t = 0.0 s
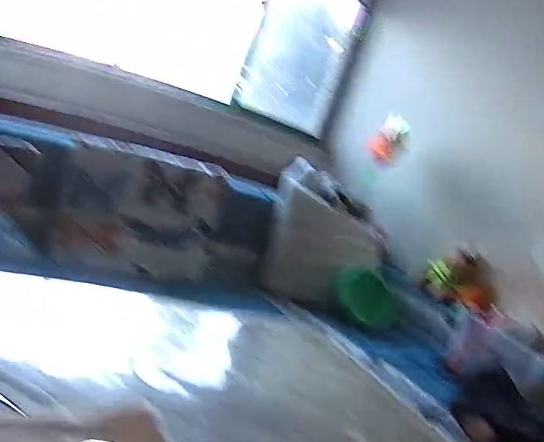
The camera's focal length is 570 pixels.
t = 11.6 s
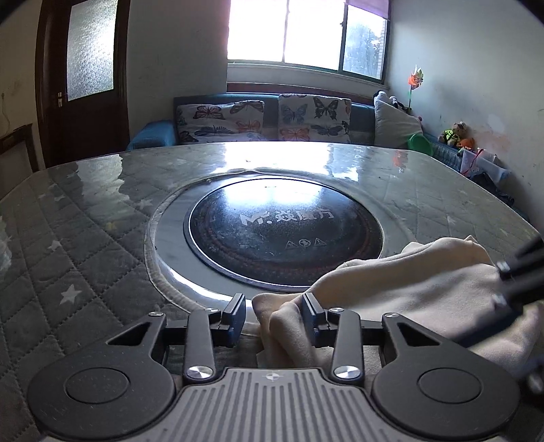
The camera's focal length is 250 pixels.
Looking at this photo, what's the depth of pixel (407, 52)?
roughly 2.0 m
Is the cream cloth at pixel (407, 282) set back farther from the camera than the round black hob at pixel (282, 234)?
no
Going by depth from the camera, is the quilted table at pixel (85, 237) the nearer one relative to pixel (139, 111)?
yes
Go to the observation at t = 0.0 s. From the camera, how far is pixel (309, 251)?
roughly 2.4 m
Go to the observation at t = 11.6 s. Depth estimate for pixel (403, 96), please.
roughly 2.4 m
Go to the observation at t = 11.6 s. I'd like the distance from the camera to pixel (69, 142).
roughly 1.6 m
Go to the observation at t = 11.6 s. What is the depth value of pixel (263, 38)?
roughly 2.0 m
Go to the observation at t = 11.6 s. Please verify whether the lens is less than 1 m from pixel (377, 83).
no
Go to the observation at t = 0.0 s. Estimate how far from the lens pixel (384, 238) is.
roughly 2.9 m
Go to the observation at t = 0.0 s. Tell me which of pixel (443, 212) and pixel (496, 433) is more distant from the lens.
pixel (443, 212)
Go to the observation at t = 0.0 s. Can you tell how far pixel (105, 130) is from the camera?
roughly 2.5 m
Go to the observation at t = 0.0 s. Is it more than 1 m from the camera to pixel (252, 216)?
yes
